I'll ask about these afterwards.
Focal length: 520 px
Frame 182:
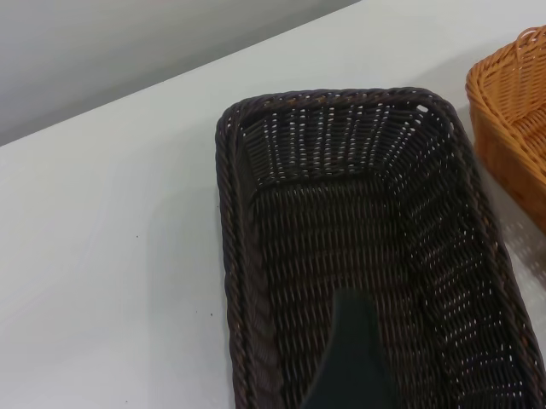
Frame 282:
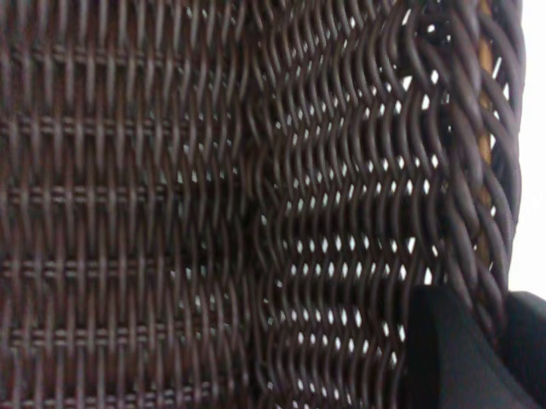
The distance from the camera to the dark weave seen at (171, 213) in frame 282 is 23.3 centimetres.
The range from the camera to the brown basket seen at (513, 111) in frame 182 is 53.4 centimetres.
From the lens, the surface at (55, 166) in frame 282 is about 22.3 centimetres away.
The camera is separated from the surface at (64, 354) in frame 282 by 22.0 centimetres.
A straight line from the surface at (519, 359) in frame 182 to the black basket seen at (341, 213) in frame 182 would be 20.1 centimetres long.
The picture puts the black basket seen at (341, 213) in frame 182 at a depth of 49.9 centimetres.
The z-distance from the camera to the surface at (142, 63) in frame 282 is 23.1 centimetres.
